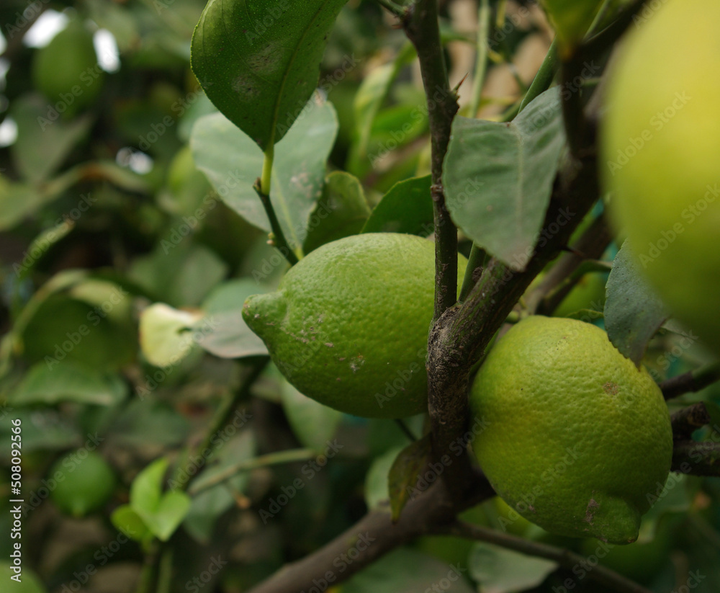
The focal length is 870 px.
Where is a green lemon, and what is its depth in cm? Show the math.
Location: (572, 430)
Edge pixels: (515, 326), (632, 540)
Apparent size = √((632 − 515)² + (540 − 326)²) = 244 px
Real size ≈ 7.7 cm
Distance = focal length × real size ÷ apparent size = 870 × 7.7 ÷ 244 = 27.5 cm
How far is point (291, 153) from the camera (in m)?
0.396
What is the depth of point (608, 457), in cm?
26.6
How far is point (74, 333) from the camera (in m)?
0.646
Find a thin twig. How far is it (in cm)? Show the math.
Location: (224, 414)
Edge pixels: (178, 482), (266, 357)
Apparent size = √((266 − 178)² + (482 − 357)²) = 153 px
Real size ≈ 8.7 cm
Distance = focal length × real size ÷ apparent size = 870 × 8.7 ÷ 153 = 49.5 cm
